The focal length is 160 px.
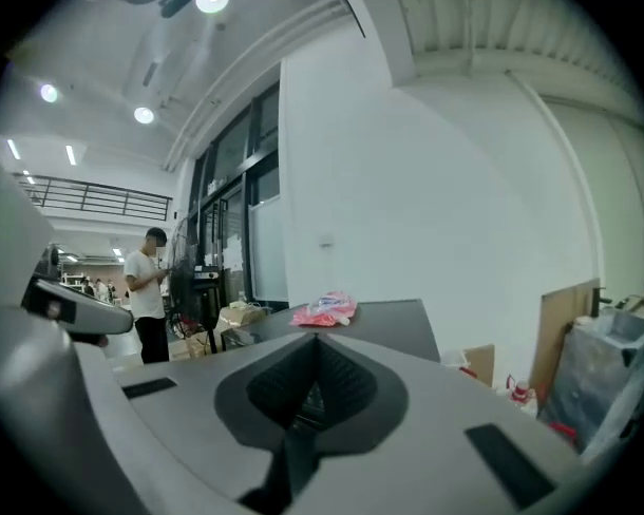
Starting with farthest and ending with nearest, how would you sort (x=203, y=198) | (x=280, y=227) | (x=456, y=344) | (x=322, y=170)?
(x=203, y=198), (x=280, y=227), (x=322, y=170), (x=456, y=344)

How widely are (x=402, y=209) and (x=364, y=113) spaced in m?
0.83

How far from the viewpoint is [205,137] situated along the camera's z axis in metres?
2.88

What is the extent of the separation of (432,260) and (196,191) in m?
4.75

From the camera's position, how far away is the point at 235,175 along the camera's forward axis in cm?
213.0

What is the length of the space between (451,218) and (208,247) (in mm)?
3411

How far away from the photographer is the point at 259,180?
2.10 m

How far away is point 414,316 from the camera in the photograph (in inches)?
15.54

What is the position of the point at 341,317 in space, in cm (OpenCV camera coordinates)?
(5.8, 17.6, 45.3)

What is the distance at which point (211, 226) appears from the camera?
2.53m

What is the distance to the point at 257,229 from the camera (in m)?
1.98

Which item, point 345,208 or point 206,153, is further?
point 206,153

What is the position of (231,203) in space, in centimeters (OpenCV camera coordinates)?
(-147.2, -89.0, 232.4)

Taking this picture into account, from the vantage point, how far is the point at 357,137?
0.98m

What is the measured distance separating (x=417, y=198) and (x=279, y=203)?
1463 millimetres

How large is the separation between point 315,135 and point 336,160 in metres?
0.37

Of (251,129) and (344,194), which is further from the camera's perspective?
(251,129)

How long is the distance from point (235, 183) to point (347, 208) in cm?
210.5

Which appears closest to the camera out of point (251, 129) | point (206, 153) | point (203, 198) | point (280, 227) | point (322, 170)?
point (322, 170)

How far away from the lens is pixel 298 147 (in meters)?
1.24

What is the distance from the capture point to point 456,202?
0.70 meters

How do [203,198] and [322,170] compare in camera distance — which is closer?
[322,170]

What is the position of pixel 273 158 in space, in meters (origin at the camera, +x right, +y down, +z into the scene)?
(-0.623, -1.289, 1.838)
